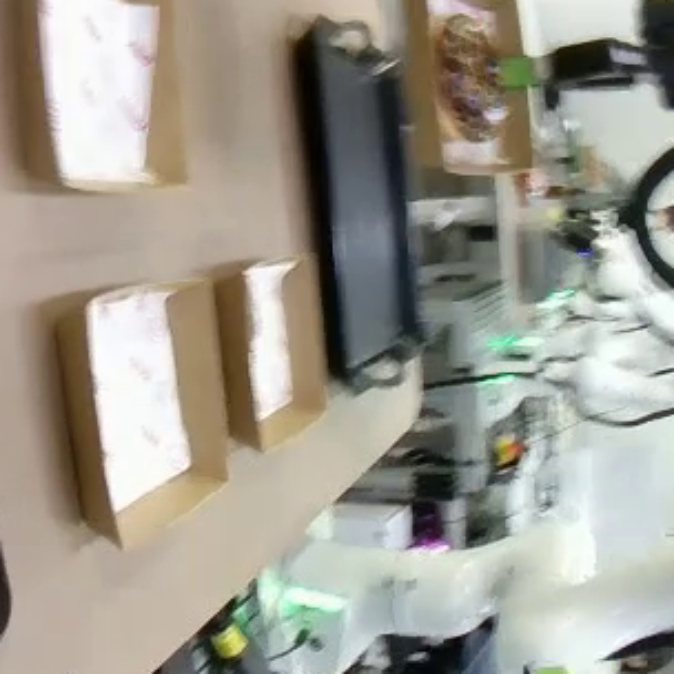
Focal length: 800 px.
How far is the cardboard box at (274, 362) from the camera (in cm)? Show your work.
Physical span ≈ 14.6 cm
Edge pixels: (265, 263), (282, 442)
Span in pixels = √((282 - 265)² + (442 - 263)²) = 180 px
Distance from the camera = focal length · physical span / span in pixels = 800 · 14.6 / 180 = 64.9 cm
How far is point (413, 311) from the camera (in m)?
1.017
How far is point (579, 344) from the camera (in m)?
2.645
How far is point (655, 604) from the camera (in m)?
0.782
